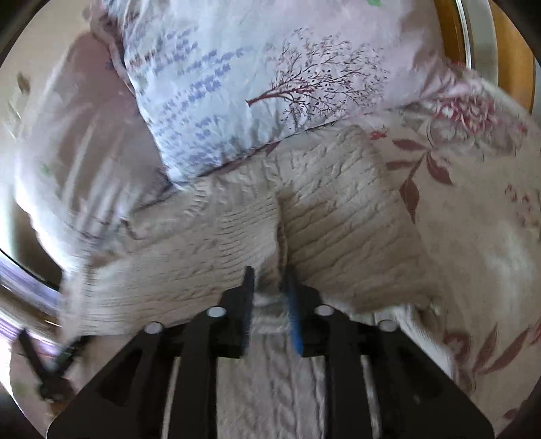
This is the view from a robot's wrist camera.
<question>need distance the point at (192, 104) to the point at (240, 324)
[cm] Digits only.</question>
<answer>20.6</answer>
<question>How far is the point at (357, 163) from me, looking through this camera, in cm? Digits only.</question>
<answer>13.5</answer>
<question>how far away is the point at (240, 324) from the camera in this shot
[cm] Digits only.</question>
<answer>7.3</answer>
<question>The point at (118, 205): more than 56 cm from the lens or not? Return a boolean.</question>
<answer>false</answer>
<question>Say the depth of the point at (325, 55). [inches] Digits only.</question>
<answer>5.5</answer>
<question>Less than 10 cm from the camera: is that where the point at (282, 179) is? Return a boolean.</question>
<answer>false</answer>
